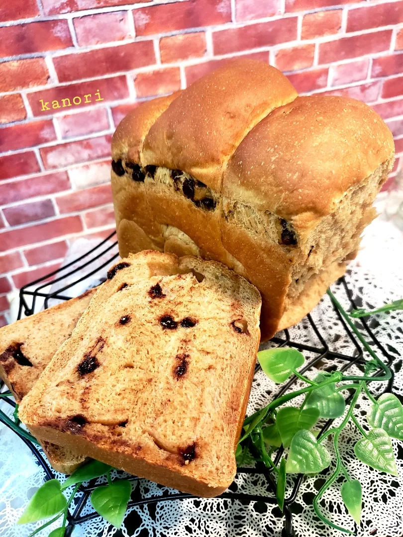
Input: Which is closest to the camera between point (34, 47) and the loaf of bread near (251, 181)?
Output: The loaf of bread near (251, 181)
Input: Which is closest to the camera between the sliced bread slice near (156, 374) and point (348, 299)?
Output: The sliced bread slice near (156, 374)
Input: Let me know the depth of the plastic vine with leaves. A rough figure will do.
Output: 12 inches
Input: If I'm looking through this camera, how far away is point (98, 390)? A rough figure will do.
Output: 12 inches
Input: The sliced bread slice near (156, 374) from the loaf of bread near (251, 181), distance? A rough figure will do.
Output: 5 inches
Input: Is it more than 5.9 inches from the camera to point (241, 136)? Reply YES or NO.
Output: YES
